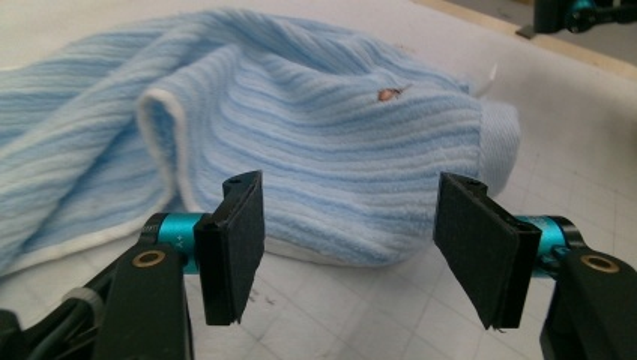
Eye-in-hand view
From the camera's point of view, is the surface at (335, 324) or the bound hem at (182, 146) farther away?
It would be the bound hem at (182, 146).
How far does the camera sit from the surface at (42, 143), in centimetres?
The depth is 15.6 cm.
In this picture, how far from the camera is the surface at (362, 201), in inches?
6.6 in from the camera.
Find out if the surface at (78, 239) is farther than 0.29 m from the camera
no
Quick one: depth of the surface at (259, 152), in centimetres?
Its depth is about 18.6 cm.
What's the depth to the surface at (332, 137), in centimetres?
Around 19.6 cm.
